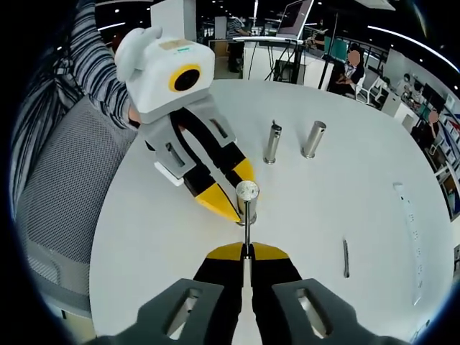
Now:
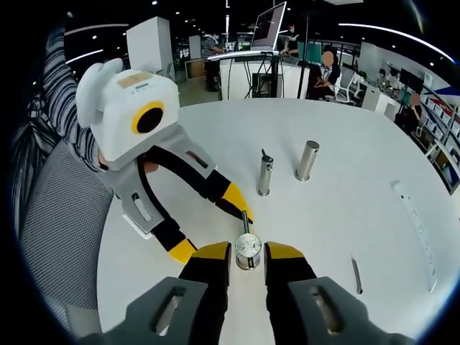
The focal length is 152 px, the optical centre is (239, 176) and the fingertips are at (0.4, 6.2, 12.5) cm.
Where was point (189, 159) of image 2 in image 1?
[211, 127]
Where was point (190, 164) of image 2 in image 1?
[211, 132]
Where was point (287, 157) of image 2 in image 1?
[296, 135]
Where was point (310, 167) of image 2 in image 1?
[316, 145]
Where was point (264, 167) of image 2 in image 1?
[272, 135]
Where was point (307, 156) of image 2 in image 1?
[314, 135]
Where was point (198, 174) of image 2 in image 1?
[216, 142]
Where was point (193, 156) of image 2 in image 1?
[216, 124]
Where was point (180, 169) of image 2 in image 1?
[202, 134]
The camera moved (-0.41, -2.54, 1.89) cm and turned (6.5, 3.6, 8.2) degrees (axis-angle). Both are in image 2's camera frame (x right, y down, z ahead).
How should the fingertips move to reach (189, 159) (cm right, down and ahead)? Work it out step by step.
Same point in image 1: (211, 127)
Lens distortion: too large to triangulate
Depth by eye ≈ 14.2 cm
Right of the camera ≈ -4.9 cm
Down from the camera ≈ -1.6 cm
From the fingertips = (right, down, depth) - fingertips = (-4.9, -1.6, 14.2) - (0.4, 6.2, 12.5) = (-5.3, -7.8, 1.7) cm
Would the fingertips close on that exact spot? no
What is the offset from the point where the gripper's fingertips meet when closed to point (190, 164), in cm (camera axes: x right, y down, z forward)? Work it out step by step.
Same point in image 1: (211, 132)
Lens distortion: too large to triangulate
Depth by eye ≈ 14.0 cm
Right of the camera ≈ -4.7 cm
Down from the camera ≈ -1.1 cm
From the fingertips = (right, down, depth) - fingertips = (-4.7, -1.1, 14.0) - (0.4, 6.2, 12.5) = (-5.1, -7.3, 1.5) cm
Would the fingertips close on that exact spot? no
